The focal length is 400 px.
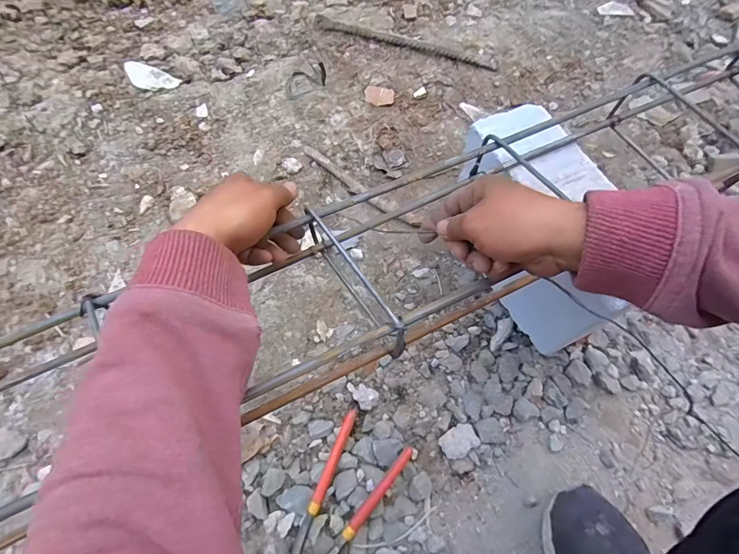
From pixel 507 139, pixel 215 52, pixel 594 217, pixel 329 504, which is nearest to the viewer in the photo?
pixel 594 217

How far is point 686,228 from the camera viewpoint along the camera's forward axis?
21.6cm

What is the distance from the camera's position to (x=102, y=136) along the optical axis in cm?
70.6

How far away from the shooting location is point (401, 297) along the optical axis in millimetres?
615

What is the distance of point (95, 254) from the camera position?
62.1 centimetres

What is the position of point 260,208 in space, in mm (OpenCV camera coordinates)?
(-80, -51, 296)

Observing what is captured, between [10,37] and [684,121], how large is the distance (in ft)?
4.353

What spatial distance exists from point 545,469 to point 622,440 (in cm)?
11.7

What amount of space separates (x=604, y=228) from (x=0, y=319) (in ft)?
2.467

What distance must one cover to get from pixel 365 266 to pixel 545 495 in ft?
1.274

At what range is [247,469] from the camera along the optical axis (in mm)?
489

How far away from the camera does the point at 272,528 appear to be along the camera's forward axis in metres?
0.480

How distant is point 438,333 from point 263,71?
604mm

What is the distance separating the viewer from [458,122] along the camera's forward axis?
0.730m

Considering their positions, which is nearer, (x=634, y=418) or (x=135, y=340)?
(x=135, y=340)

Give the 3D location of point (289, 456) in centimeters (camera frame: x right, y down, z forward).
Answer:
(-10.2, 22.9, 51.1)

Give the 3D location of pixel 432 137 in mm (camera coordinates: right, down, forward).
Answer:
(114, -251, 718)

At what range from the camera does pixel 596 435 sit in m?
0.538

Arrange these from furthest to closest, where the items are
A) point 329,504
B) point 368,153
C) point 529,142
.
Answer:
point 368,153
point 329,504
point 529,142

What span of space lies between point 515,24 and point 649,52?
27.2 cm

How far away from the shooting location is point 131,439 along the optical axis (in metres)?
0.195

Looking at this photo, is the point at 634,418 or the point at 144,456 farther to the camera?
the point at 634,418
